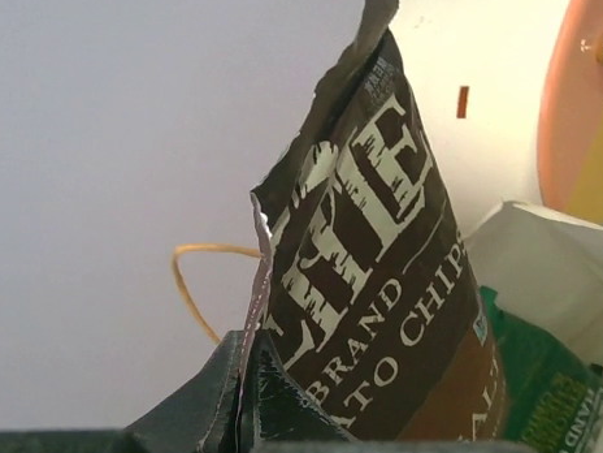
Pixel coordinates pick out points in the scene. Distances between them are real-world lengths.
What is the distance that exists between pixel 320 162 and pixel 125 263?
373 millimetres

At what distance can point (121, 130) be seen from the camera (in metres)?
0.444

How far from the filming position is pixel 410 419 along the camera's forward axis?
0.594 feet

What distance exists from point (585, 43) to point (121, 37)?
349 mm

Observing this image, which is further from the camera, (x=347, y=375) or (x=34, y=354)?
(x=34, y=354)

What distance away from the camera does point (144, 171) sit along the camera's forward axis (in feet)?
1.530

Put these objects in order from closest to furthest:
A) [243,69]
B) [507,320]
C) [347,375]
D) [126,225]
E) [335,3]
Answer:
[347,375] → [507,320] → [126,225] → [243,69] → [335,3]

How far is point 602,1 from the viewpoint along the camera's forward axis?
13.40 inches

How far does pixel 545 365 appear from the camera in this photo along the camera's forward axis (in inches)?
15.42

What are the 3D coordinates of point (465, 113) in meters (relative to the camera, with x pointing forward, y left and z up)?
(0.368, -0.116, 0.079)

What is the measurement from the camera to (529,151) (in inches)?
13.36

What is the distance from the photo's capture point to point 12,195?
0.393m

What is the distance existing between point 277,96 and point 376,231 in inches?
16.30

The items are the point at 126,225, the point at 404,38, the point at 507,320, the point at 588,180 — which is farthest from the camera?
the point at 126,225

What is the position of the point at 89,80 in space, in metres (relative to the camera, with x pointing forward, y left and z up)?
(0.417, 0.176, 0.121)

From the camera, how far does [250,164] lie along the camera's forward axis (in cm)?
54.5

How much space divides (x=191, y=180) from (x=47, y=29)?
0.179 meters

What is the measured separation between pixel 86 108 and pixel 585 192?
396mm

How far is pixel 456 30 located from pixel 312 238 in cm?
29.4

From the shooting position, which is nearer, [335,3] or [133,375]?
[133,375]

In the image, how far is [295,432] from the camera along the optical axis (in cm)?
7.6

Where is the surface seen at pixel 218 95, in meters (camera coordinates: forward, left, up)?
(0.504, 0.082, 0.128)

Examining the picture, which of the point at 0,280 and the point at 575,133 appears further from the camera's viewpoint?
the point at 0,280
